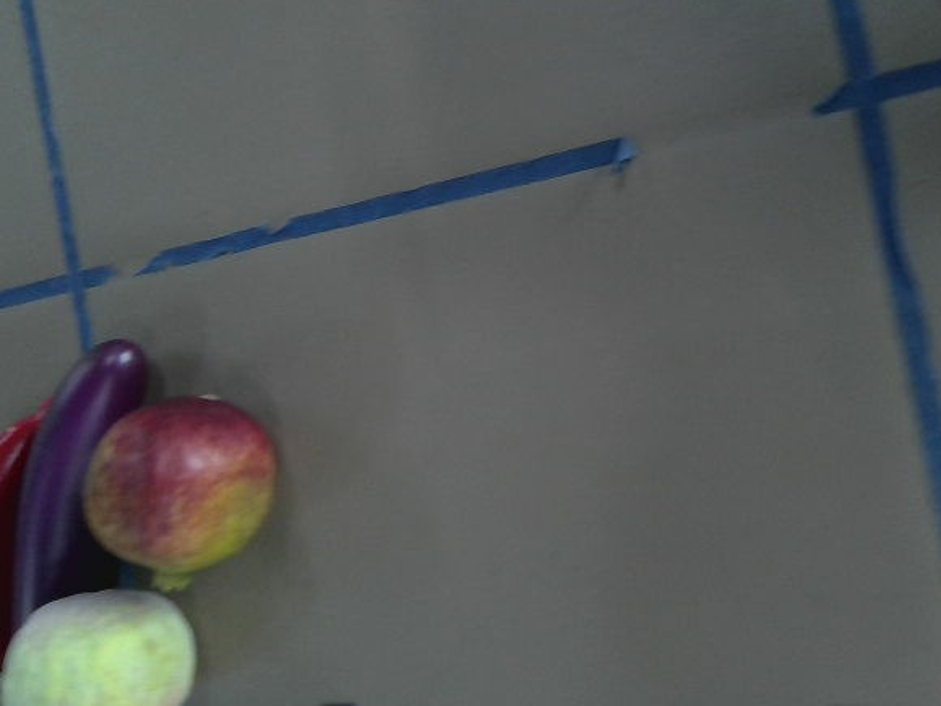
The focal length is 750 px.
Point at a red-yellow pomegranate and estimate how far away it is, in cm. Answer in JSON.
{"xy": [179, 494], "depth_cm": 30.6}
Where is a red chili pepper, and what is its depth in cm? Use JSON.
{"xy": [17, 439], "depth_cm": 40.2}
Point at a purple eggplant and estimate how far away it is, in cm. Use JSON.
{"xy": [59, 560], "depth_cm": 37.1}
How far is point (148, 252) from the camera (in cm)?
39.0
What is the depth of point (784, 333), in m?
0.292
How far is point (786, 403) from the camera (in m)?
0.293
